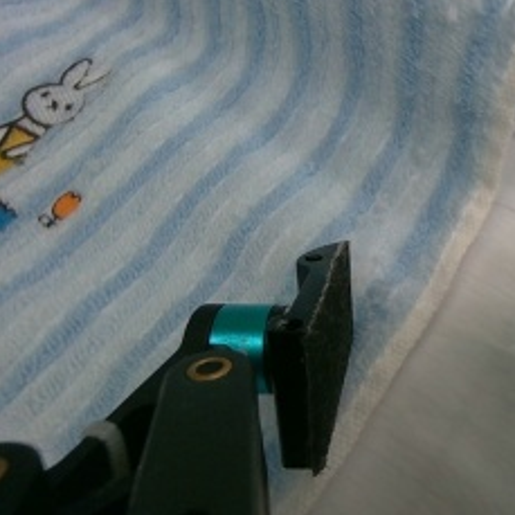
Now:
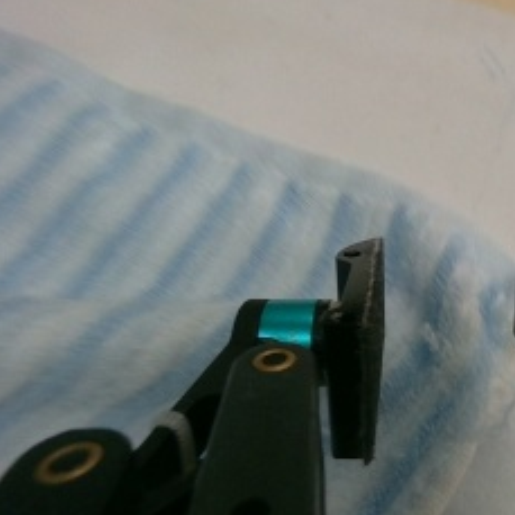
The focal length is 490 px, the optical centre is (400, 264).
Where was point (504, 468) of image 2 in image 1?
out of view
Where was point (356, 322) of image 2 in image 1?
on the gripper
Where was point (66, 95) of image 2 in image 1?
out of view
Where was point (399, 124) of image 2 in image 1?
out of view
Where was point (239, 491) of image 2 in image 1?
on the gripper
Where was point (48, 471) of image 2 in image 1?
on the gripper
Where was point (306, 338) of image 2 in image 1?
on the gripper
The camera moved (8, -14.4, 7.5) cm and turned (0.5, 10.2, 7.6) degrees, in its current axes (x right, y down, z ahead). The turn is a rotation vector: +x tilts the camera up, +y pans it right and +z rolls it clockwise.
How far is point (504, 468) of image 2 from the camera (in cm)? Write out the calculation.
In image 1: out of view, so can't triangulate
Depth by eye: about 11.8 cm
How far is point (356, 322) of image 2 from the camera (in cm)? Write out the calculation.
In image 1: it moves with the camera, so can't triangulate
Depth by eye: about 7.3 cm
